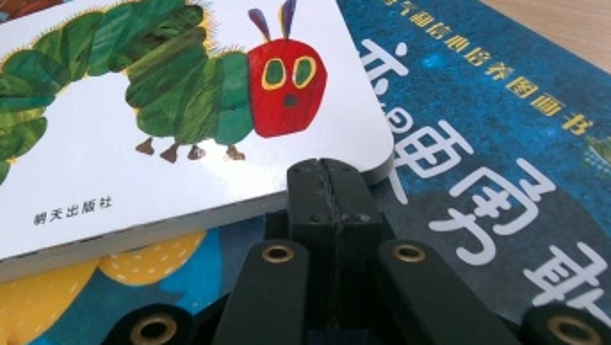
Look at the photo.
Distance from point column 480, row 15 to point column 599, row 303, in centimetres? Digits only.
10.3
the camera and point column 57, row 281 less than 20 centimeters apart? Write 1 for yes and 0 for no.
1
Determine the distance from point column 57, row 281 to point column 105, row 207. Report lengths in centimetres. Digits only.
3.1
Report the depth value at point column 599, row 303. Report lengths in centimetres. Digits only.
9.1
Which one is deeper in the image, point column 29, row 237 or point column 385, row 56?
point column 385, row 56
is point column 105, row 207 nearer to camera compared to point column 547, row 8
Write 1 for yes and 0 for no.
1
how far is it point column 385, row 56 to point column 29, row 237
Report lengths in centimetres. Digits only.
13.2
